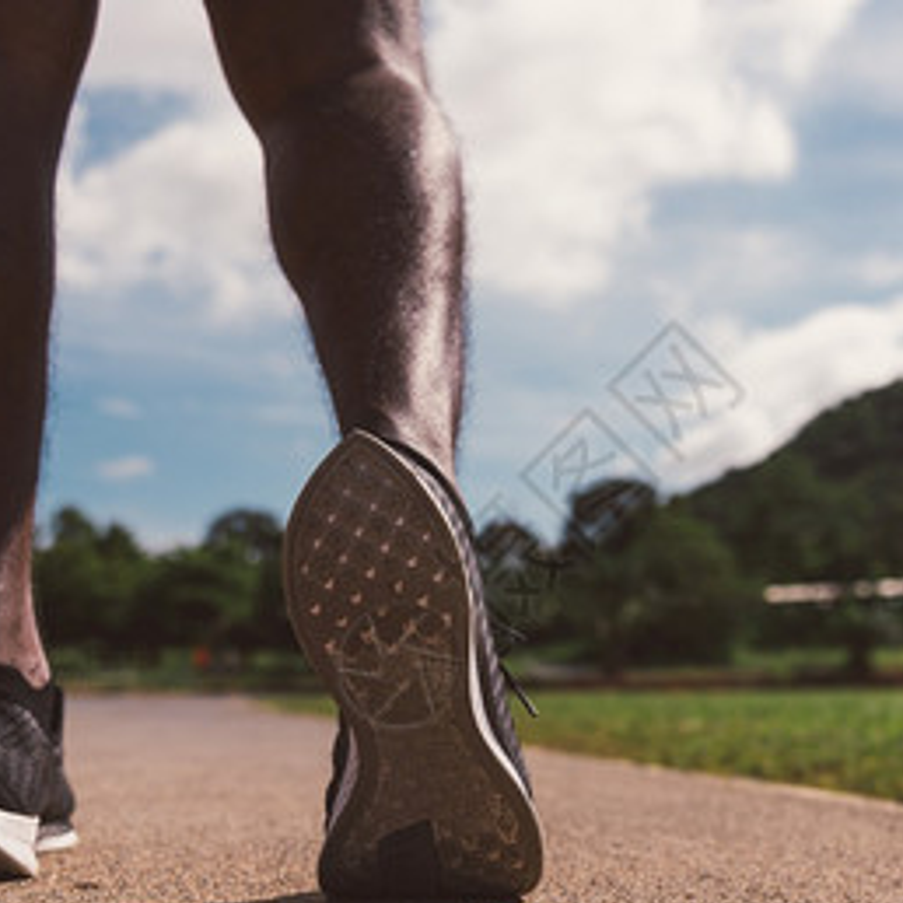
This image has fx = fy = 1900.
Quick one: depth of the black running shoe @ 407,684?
Depth: 39.7 inches.
